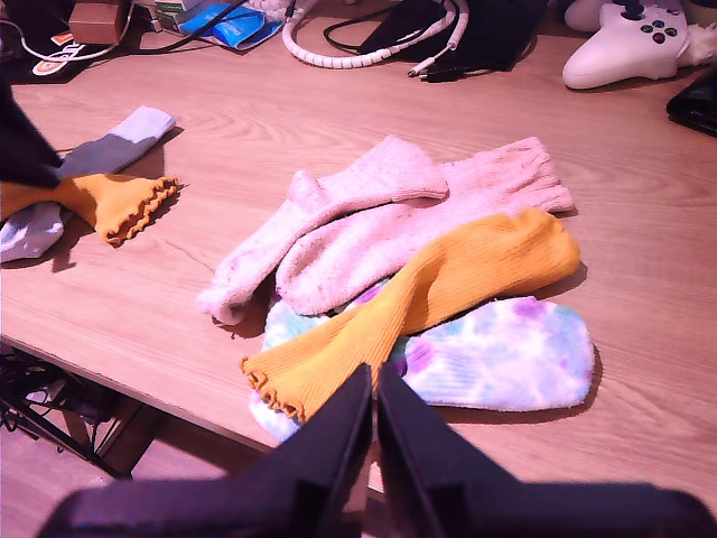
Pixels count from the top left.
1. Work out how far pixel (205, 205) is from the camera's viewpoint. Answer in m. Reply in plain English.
The z-distance from the camera to pixel (205, 205) is 0.446 m.
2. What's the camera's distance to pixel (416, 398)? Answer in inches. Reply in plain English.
The depth of pixel (416, 398) is 4.2 in.
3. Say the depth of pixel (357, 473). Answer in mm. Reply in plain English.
Pixel (357, 473) is at a depth of 100 mm.
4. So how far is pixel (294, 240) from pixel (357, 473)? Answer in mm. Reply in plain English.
Pixel (357, 473) lies at a distance from pixel (294, 240) of about 252 mm.
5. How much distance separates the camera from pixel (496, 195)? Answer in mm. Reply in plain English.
The estimated depth of pixel (496, 195) from the camera is 386 mm.
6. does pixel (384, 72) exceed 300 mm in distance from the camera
yes
